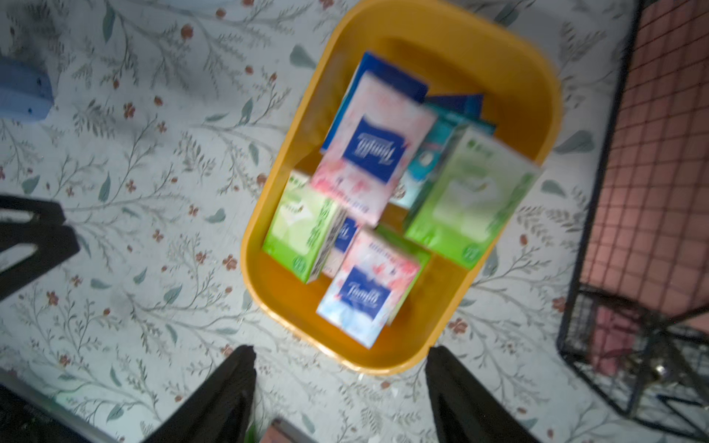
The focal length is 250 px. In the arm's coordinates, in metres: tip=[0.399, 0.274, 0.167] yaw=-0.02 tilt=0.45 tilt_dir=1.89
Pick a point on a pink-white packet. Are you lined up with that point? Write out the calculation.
Pink-white packet: at (373, 154)
Going straight down, the gripper lands at: (365, 283)
Error right in the picture ≈ 0.007 m
Error up in the picture ≈ 0.086 m
Picture right, in the arm's axes = (cos(yaw), sin(yaw)) = (cos(-0.02), sin(-0.02)) = (1.000, -0.020)
Picture up, in the arm's axes = (-sin(yaw), cos(yaw)) = (0.020, 1.000)
Move = error right × picture right + error up × picture up = 0.007 × (1.000, -0.020) + 0.086 × (0.020, 1.000) = (0.009, 0.086) m
Goal = tip + move = (0.399, 0.274) + (0.009, 0.086) = (0.408, 0.360) m
Length of the move = √(0.009² + 0.086²) = 0.086 m
Lined up (within 0.02 m)? 0.086 ≥ 0.02, so no
